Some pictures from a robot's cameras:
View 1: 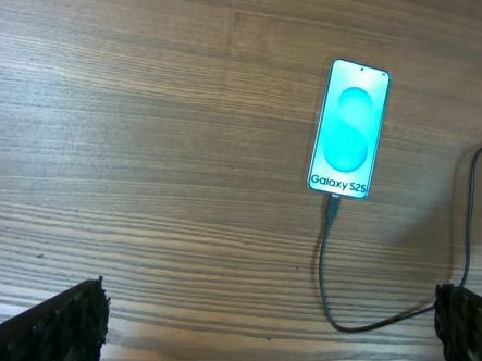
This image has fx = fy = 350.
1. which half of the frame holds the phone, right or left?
right
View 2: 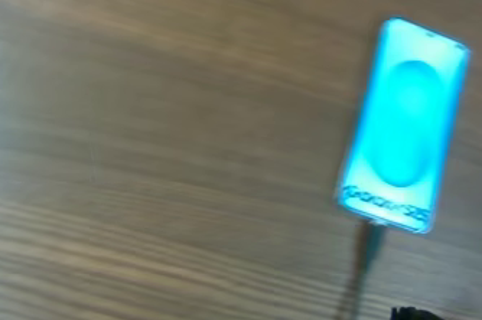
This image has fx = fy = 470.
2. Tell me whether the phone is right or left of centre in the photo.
right
